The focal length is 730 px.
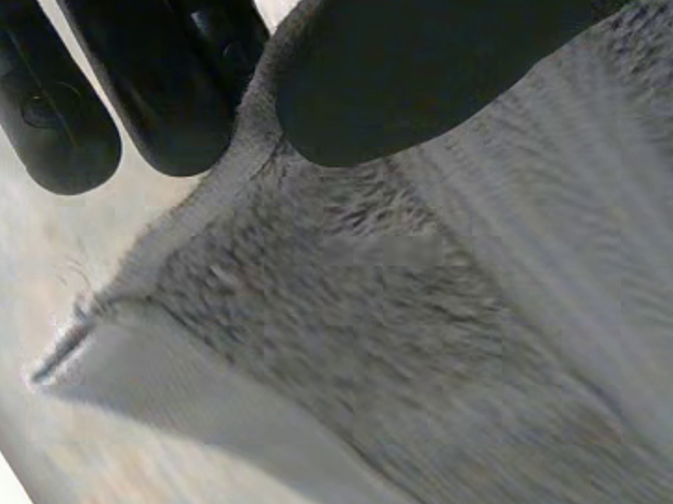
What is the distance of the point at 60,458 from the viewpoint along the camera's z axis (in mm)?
625

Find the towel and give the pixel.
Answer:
[450,344]

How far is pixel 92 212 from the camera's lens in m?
0.61

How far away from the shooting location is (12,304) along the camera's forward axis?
63.3 cm

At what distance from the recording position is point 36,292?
626mm
